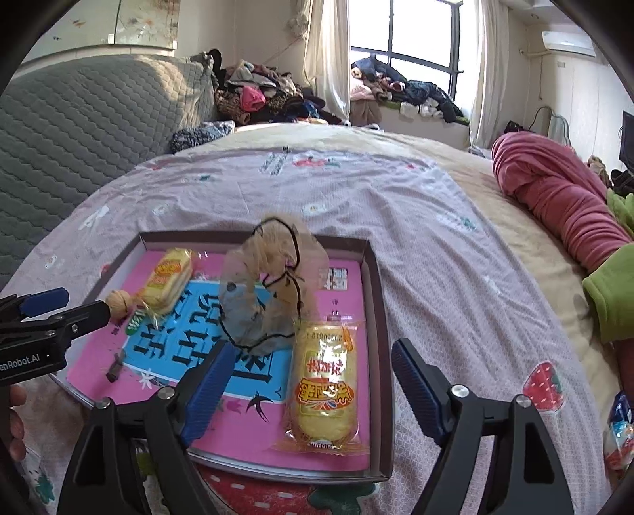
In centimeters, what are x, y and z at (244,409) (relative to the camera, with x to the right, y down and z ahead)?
(-5.0, 9.4, 15.1)

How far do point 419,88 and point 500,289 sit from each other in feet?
8.85

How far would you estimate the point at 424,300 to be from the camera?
22.5 centimetres

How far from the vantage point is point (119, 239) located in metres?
0.30

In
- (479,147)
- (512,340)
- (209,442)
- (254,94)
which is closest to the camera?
(209,442)

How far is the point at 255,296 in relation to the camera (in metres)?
0.19

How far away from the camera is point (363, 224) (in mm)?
327

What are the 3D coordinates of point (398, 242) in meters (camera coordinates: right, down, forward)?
(0.108, -0.045, 0.299)

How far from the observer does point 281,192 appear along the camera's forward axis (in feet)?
1.27

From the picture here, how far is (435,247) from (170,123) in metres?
1.20

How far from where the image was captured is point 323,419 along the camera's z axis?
0.12 metres

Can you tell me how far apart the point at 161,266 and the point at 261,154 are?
0.49 metres

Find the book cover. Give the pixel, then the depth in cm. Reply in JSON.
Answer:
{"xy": [254, 380], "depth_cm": 16.9}

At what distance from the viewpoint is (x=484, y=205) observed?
45.7cm

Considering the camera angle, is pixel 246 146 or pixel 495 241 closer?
pixel 495 241

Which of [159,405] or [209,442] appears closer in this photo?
[159,405]

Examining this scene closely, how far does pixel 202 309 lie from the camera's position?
21.5 cm

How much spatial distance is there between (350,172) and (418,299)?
35.4 centimetres
